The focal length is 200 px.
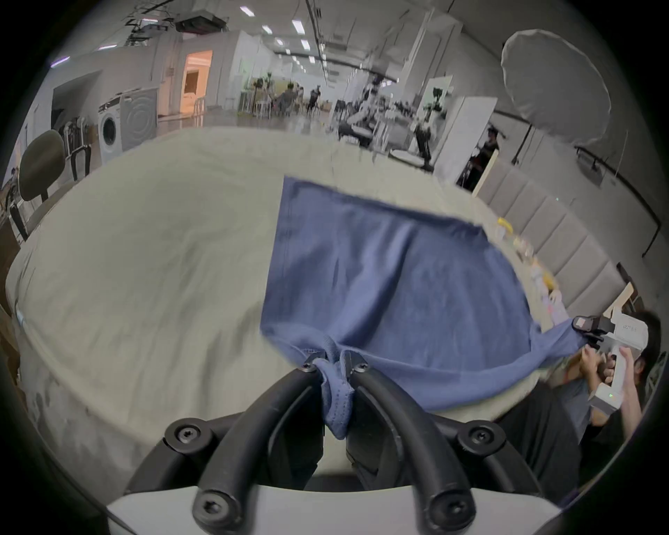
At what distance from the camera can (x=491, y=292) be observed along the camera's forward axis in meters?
0.342

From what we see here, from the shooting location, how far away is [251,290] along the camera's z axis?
0.210 meters

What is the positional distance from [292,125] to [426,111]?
123.68 inches

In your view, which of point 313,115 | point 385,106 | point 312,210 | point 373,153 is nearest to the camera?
point 312,210

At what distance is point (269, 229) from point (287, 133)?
2.689 feet

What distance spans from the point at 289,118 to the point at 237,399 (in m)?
6.129

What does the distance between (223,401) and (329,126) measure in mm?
5657

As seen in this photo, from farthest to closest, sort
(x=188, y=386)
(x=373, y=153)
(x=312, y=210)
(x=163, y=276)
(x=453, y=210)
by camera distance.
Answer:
(x=373, y=153), (x=453, y=210), (x=312, y=210), (x=163, y=276), (x=188, y=386)

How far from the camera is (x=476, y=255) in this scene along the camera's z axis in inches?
16.75

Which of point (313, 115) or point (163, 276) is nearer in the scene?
point (163, 276)

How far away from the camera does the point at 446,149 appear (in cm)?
269.2

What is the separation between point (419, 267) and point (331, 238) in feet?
0.518

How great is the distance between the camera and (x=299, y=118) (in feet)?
15.127

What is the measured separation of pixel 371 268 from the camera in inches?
11.03

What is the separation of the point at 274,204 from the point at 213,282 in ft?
0.621

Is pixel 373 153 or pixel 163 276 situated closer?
pixel 163 276

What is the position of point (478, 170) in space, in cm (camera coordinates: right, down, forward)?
(292.1, -199.1, 302.3)

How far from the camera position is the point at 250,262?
0.771 ft

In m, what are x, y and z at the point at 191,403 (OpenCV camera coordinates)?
(-0.124, 0.117, 0.114)

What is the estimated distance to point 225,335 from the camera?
0.168m

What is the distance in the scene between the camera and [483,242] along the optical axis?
1.546ft

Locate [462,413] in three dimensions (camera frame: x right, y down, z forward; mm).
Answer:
(148, 169, 158)

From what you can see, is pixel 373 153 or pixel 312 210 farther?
pixel 373 153
